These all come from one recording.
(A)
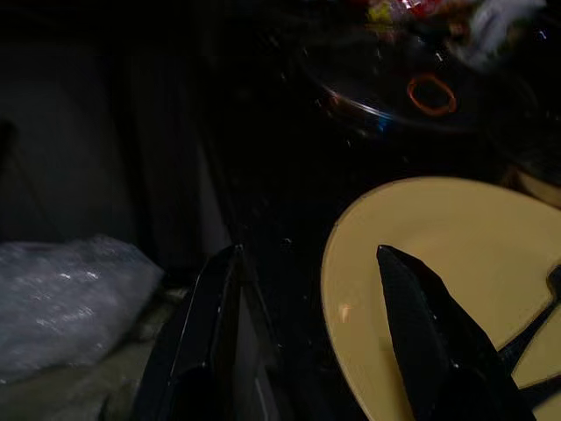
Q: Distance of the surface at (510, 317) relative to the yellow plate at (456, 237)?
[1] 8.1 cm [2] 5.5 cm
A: [2] 5.5 cm
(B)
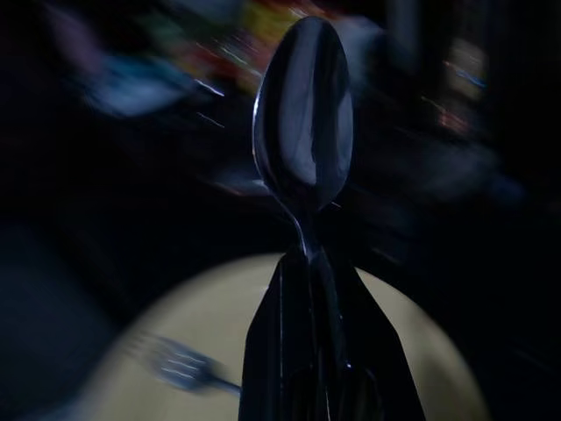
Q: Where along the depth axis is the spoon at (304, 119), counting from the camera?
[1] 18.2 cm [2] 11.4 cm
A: [2] 11.4 cm
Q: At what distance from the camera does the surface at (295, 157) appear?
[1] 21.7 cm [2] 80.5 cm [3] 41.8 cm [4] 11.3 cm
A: [4] 11.3 cm
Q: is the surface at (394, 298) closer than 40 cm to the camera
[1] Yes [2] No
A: [1] Yes
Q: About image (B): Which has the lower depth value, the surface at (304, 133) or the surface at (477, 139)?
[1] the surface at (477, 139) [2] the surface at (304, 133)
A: [2] the surface at (304, 133)
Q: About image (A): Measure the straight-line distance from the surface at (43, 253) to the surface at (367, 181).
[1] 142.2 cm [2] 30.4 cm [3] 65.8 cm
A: [3] 65.8 cm
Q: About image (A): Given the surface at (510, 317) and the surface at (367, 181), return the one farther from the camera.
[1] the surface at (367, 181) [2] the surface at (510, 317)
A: [1] the surface at (367, 181)
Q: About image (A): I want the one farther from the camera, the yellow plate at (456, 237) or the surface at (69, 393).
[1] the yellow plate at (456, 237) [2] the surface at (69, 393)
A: [2] the surface at (69, 393)
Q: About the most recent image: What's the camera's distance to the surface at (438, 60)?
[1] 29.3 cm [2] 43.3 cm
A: [1] 29.3 cm
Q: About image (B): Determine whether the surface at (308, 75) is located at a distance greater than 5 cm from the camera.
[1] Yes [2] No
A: [1] Yes
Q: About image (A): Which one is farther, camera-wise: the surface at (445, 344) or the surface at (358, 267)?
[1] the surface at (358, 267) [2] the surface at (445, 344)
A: [1] the surface at (358, 267)
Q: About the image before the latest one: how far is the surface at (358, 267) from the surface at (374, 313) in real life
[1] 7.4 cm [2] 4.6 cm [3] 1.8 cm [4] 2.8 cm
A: [4] 2.8 cm
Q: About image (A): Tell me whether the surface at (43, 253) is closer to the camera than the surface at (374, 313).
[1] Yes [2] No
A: [2] No
